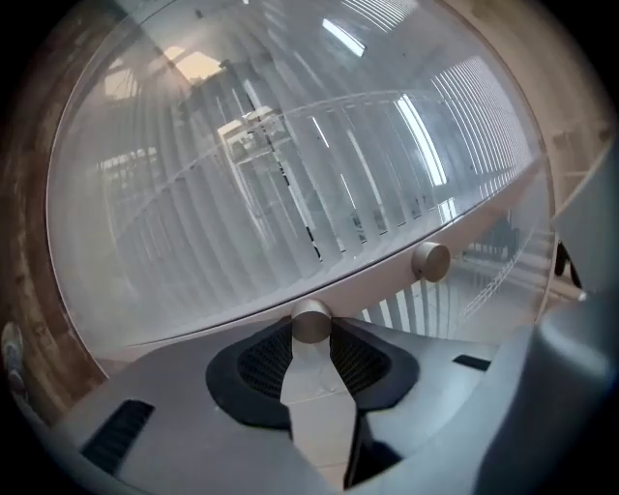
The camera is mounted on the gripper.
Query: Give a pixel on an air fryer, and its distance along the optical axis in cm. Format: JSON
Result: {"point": null, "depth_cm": null}
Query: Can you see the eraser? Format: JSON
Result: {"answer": false}
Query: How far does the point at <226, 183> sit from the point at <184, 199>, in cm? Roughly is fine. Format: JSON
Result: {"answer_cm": 4}
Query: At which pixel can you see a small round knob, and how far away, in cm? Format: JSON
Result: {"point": [311, 322], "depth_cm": 10}
